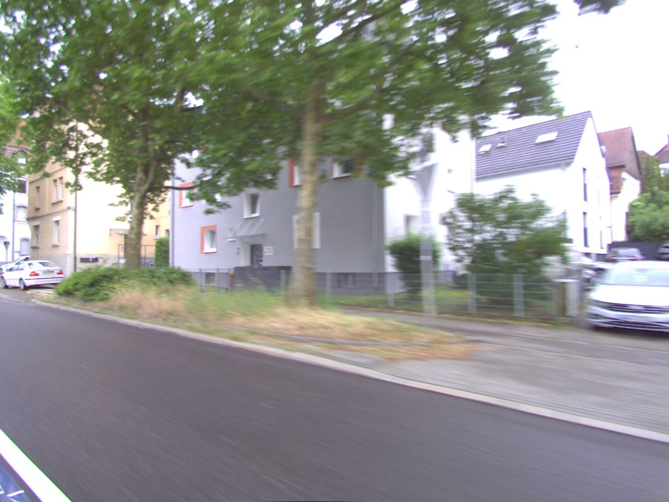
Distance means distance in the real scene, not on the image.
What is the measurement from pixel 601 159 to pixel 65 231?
127ft

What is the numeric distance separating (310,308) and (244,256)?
1444 centimetres

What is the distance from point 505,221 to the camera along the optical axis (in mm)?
11644

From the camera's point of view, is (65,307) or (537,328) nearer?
(537,328)

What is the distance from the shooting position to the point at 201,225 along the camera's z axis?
23816 millimetres

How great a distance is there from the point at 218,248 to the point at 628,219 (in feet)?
114

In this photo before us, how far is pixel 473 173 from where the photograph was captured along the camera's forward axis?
23746 mm

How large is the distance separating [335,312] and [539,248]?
667cm

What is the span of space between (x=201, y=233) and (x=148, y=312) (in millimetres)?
15302

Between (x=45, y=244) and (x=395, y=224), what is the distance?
30.2 meters

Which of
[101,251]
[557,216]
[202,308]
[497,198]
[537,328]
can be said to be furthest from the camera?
[101,251]

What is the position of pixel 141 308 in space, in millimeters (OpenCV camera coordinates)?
(-4526, 1296, 9521)

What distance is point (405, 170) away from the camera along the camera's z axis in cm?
1137

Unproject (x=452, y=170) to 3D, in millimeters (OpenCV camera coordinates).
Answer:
(6065, -4064, 21957)

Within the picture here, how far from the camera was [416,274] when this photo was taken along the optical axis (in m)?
13.8

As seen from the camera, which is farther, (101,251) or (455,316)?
(101,251)

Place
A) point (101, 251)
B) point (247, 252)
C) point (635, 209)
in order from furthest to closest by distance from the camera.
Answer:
point (635, 209), point (101, 251), point (247, 252)

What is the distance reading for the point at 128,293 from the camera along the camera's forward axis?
1025cm

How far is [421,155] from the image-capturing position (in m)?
7.64

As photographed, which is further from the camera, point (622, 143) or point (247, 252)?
point (622, 143)

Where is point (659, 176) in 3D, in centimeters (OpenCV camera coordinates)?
(2950, -659, 3959)

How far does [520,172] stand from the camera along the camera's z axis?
1066 inches

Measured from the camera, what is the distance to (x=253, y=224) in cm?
2106
